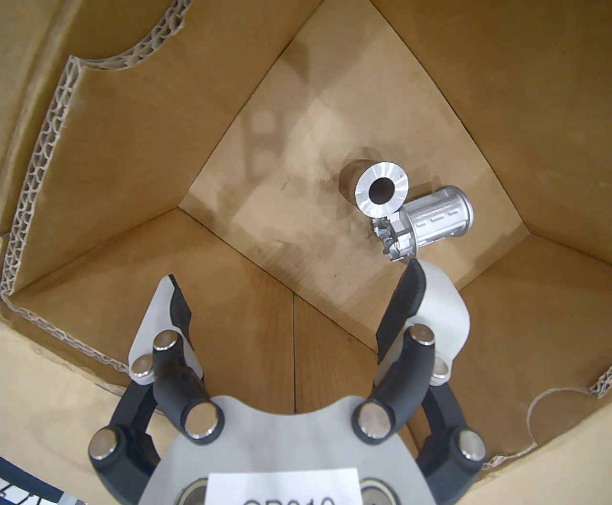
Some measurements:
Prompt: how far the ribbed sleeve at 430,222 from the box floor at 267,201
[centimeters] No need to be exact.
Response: 15 centimeters.

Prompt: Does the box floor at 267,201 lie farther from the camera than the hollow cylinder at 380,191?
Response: Yes.

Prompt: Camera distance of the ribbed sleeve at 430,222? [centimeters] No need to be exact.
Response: 20 centimeters.

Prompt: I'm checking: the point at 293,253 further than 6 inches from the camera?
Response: Yes.

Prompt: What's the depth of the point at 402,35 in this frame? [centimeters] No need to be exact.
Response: 16 centimeters.

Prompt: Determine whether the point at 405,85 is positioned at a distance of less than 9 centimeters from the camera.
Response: No.

